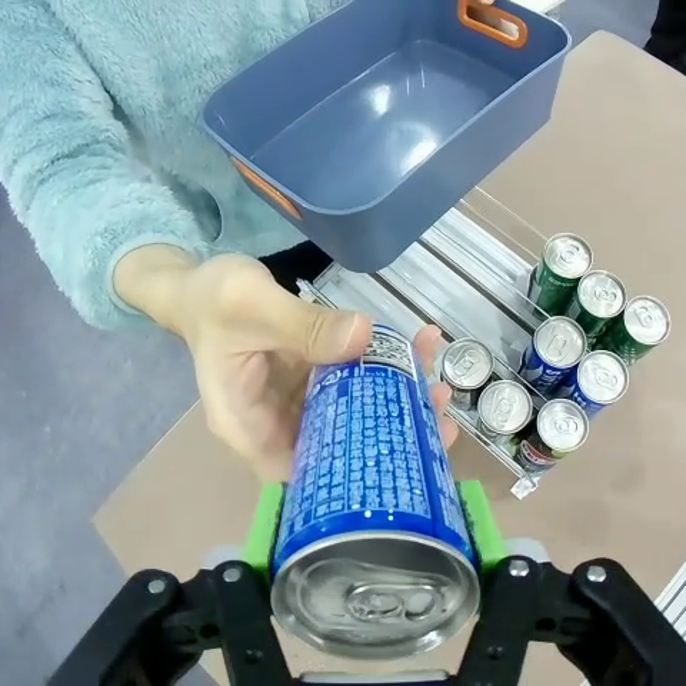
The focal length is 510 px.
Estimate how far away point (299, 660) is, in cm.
53.2
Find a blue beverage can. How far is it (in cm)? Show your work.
Pixel: (373, 458)
Edge pixels: (284, 497), (454, 487)
Size in the image = √((454 − 284)² + (497 − 487)²) = 170 px
Actual size ≈ 4.2 cm
Distance = focal length × actual size / size in the image = 510 × 4.2 / 170 = 12.6 cm
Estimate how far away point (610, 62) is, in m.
0.74
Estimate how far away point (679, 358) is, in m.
0.58
